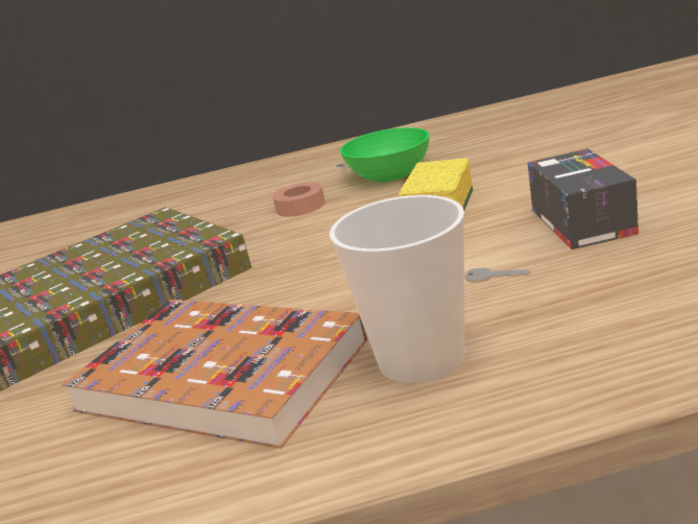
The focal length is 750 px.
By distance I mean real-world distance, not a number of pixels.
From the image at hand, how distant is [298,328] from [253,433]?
100 millimetres

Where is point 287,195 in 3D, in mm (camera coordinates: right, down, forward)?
(-71, -76, 865)

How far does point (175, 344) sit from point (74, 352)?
4.91 inches

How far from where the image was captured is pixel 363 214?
51.9 cm

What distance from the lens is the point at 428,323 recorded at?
1.559 feet

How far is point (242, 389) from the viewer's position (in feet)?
1.610

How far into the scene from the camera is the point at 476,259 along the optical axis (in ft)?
2.130

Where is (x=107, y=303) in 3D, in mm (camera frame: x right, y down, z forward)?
(-206, 35, 646)

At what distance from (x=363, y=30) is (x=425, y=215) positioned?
0.718m

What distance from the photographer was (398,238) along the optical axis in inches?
20.84

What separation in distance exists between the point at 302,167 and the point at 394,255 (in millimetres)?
573

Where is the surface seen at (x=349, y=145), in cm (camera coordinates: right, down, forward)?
(0.0, -14.1, 91.2)

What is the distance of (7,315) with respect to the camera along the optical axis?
0.650 meters

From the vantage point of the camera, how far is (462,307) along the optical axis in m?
0.495

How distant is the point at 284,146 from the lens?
3.960 feet

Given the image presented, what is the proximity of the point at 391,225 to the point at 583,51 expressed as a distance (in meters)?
0.850

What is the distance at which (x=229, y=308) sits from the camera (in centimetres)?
60.4

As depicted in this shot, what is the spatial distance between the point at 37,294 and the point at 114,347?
14.4 centimetres
